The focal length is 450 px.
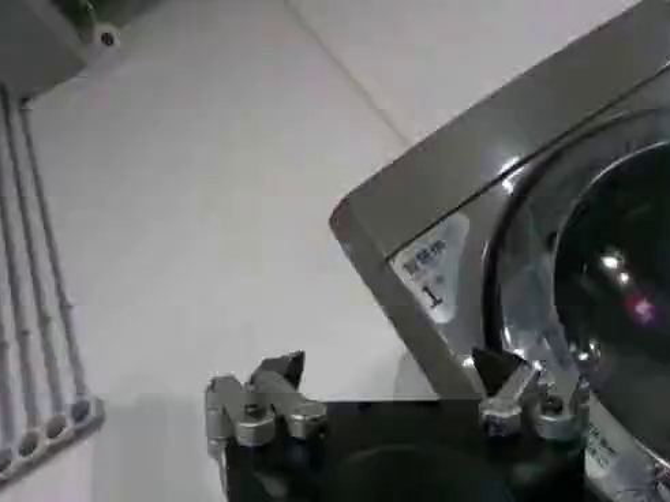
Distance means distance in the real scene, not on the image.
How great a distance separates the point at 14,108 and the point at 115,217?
1.212m

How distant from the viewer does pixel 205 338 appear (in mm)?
1688

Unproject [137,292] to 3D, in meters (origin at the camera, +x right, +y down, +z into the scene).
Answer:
(-0.792, 0.168, 1.877)

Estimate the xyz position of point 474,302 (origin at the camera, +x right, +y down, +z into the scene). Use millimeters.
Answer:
(184, 68, 582)

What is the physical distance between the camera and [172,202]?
203.2 centimetres

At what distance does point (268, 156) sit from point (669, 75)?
159.2cm

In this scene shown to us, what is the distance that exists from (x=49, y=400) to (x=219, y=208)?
0.948 metres

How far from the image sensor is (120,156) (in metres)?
2.268

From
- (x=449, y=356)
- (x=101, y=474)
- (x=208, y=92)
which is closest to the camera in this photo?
(x=449, y=356)

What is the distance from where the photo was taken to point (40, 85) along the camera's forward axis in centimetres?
272.2

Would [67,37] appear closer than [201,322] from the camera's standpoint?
No

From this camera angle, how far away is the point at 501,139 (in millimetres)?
644

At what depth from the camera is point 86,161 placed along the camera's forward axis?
91.57 inches

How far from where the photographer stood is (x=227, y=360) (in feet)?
5.322

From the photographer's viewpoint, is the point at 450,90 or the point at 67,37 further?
the point at 67,37

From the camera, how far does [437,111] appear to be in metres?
1.818

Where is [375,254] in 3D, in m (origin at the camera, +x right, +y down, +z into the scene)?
(0.061, 0.005, 0.656)

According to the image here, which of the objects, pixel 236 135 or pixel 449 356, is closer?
pixel 449 356

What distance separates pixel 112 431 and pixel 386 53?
1.880m

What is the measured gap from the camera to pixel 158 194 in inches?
81.79

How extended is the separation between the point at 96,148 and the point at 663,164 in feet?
8.028

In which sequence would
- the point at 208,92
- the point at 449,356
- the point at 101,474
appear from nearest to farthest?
the point at 449,356 → the point at 101,474 → the point at 208,92

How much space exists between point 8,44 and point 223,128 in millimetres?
1424
